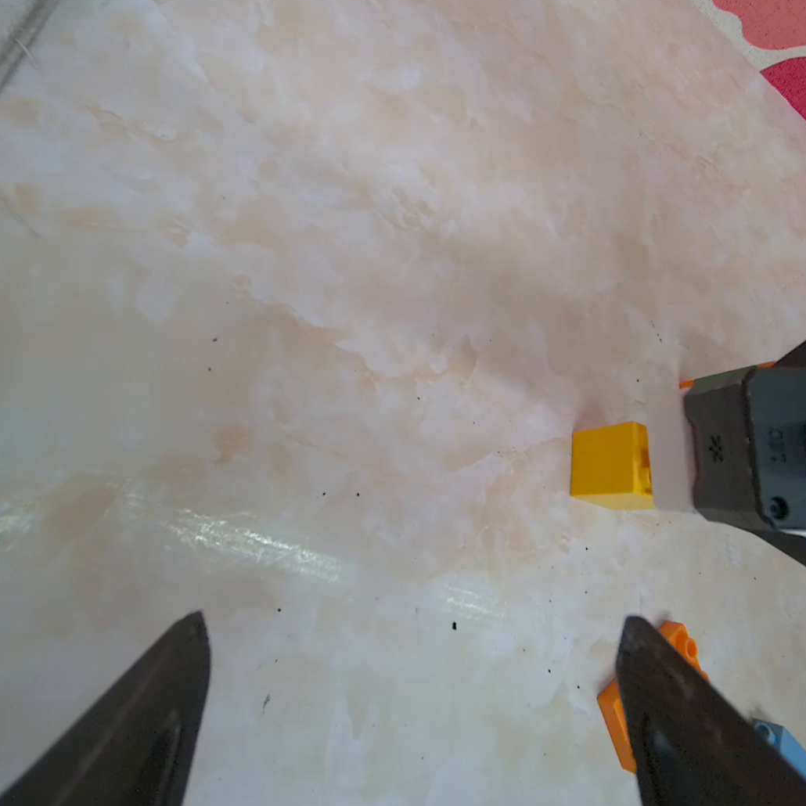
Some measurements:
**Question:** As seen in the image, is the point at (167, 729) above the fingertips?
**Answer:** no

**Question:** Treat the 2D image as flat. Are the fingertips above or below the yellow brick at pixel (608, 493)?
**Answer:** below

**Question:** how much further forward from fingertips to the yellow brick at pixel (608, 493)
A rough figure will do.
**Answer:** 13 centimeters

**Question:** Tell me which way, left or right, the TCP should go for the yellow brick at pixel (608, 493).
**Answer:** right

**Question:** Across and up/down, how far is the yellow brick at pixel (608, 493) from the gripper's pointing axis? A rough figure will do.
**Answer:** right by 9 centimeters, then down by 9 centimeters

